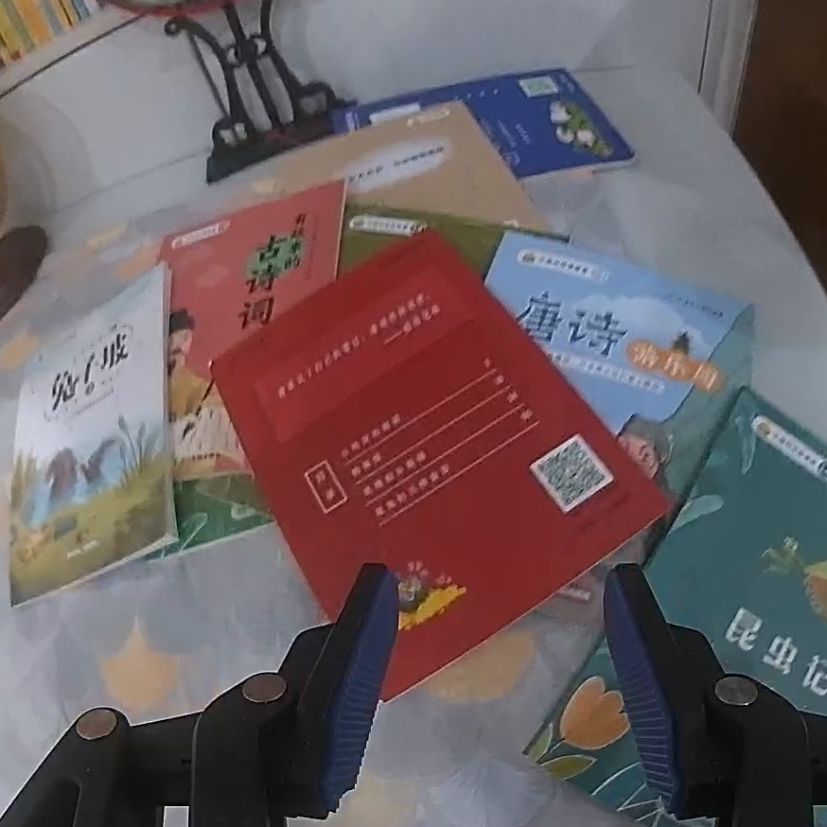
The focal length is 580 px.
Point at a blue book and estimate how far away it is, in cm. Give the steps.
Pixel: (630, 333)
Endpoints: (508, 308), (726, 383)
Size in pixels = sqrt((726 - 508)^2 + (383 - 308)^2) = 231 px
Physical size: about 13.1 cm
Distance = focal length * physical size / size in pixels = 580 * 13.1 / 231 = 32.9 cm
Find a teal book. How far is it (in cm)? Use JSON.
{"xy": [809, 568], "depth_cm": 25.9}
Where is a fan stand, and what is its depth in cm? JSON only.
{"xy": [241, 145], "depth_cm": 45.6}
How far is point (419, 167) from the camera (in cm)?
40.6
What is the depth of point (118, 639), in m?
0.27
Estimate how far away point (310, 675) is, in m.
0.08
